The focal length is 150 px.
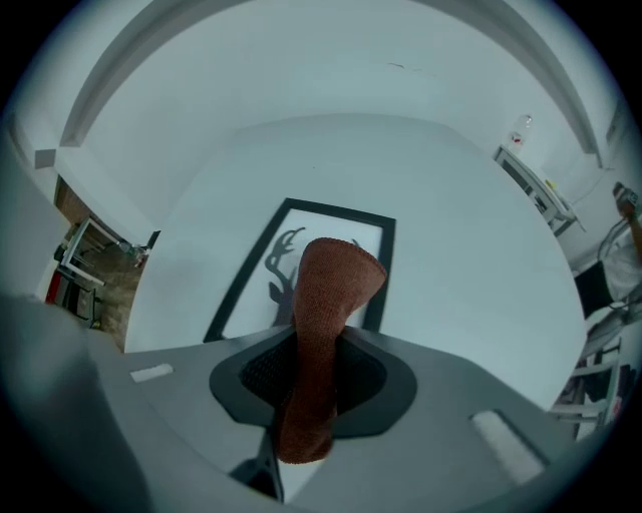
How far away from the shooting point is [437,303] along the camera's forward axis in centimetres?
16.7

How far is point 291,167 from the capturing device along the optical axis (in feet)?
1.055

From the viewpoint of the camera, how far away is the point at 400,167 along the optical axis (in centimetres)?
30.2

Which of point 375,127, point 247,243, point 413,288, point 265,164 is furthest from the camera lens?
point 375,127

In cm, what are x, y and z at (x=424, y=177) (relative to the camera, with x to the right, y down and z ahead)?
(23.4, -17.2, 28.4)

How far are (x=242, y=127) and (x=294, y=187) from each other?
653mm

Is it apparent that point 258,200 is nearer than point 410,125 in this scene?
Yes

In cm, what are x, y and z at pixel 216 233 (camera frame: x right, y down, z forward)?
(-19.6, -3.7, 25.0)

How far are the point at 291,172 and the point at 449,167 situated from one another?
424 mm

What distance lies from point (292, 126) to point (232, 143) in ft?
0.794

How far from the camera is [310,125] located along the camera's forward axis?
1.524ft

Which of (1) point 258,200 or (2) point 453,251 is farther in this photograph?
(1) point 258,200

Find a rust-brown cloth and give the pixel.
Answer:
(323,321)

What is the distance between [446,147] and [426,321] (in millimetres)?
590

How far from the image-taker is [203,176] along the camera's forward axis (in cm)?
36.5

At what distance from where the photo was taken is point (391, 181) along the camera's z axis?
27.7 cm

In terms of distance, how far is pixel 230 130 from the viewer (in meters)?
0.553

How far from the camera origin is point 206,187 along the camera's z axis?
330mm
